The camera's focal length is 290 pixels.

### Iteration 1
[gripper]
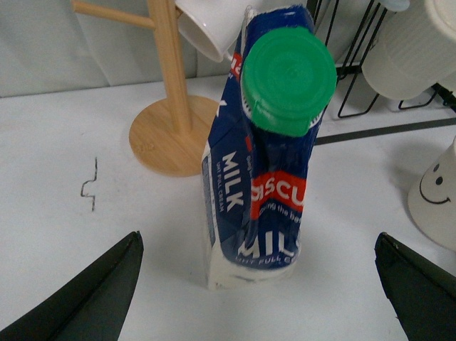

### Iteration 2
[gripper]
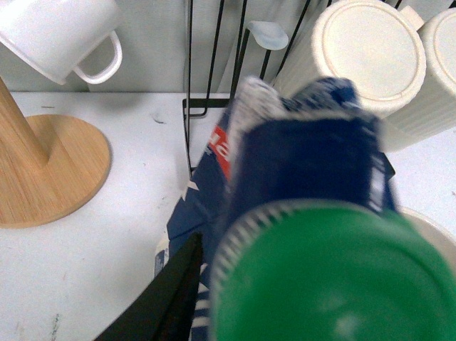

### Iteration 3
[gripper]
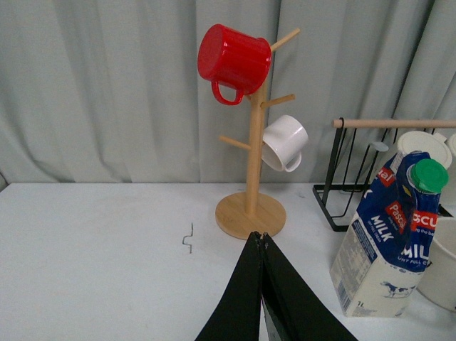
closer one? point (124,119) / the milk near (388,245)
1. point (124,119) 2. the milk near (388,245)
2. the milk near (388,245)
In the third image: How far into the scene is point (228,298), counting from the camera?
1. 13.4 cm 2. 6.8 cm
2. 6.8 cm
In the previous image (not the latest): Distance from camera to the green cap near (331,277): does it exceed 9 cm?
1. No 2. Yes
1. No
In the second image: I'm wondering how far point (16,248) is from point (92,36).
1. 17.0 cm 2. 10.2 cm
1. 17.0 cm
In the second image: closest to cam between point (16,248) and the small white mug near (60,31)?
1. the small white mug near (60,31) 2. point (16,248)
1. the small white mug near (60,31)
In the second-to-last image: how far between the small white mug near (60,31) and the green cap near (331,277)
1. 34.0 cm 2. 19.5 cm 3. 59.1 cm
2. 19.5 cm
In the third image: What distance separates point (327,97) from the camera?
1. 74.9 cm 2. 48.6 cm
2. 48.6 cm
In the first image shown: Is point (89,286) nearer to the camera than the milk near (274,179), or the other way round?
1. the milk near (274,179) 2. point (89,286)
2. point (89,286)
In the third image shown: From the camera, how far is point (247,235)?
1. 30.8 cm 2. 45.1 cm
2. 45.1 cm
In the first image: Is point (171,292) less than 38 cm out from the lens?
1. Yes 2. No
1. Yes
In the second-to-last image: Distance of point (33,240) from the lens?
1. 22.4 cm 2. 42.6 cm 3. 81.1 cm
1. 22.4 cm
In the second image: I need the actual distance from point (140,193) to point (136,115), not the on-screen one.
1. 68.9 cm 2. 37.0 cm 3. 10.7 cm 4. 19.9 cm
3. 10.7 cm
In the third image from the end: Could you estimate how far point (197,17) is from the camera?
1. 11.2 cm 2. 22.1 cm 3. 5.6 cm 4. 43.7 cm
2. 22.1 cm
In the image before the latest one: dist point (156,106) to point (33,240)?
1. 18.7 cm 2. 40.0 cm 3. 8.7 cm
1. 18.7 cm
